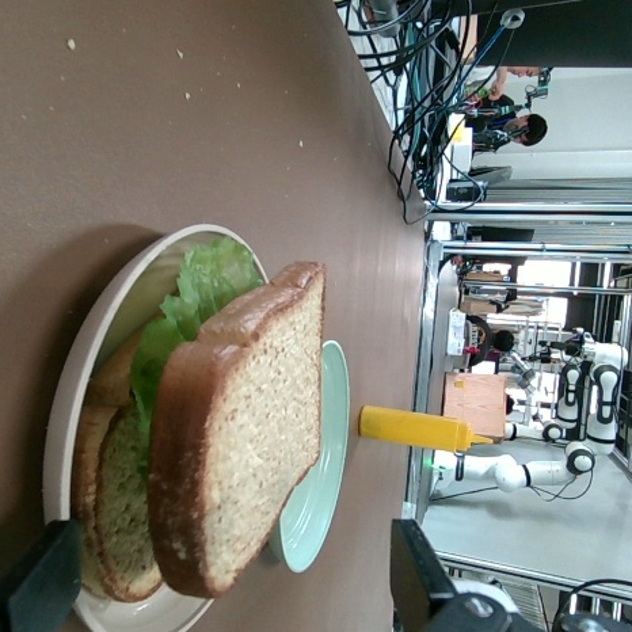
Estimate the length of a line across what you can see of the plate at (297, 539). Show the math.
Actual size: about 20.1 cm
Edge pixels: (290, 568), (346, 364)
Size in the image = sqrt((346 - 290)^2 + (568 - 364)^2) = 212 px
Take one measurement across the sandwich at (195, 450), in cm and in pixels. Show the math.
Actual size: about 14.4 cm
Edge pixels: (191, 594), (203, 245)
Size in the image = sqrt((203 - 191)^2 + (594 - 245)^2) = 349 px
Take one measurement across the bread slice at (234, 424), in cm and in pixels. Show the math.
Actual size: about 10.7 cm
Edge pixels: (229, 587), (239, 297)
Size in the image = sqrt((239 - 229)^2 + (587 - 297)^2) = 290 px
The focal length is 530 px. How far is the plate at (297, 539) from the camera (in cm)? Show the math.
Distance = focal length * actual size / size in the image = 530 * 20.1 / 212 = 50.2 cm
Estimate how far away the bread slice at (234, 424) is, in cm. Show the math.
Distance = focal length * actual size / size in the image = 530 * 10.7 / 290 = 19.6 cm
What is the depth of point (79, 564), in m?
0.149
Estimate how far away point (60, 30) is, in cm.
18.7
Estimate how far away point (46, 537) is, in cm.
13.6
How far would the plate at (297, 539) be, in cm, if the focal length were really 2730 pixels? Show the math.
Distance = focal length * actual size / size in the image = 2730 * 20.1 / 212 = 258.8 cm
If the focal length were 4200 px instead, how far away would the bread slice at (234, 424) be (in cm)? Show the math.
Distance = focal length * actual size / size in the image = 4200 * 10.7 / 290 = 155.0 cm
